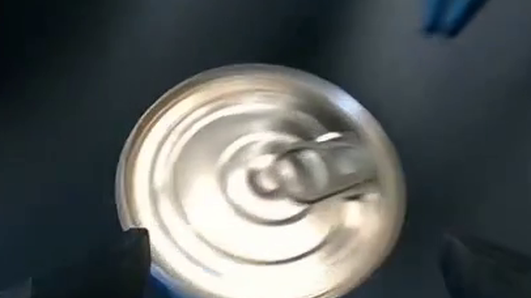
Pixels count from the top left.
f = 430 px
the can in-plane TCP correction (meters; positive means right and down) ... (-0.01, -0.01)
the can depth along approach from the gripper tips (meters) ... 0.02
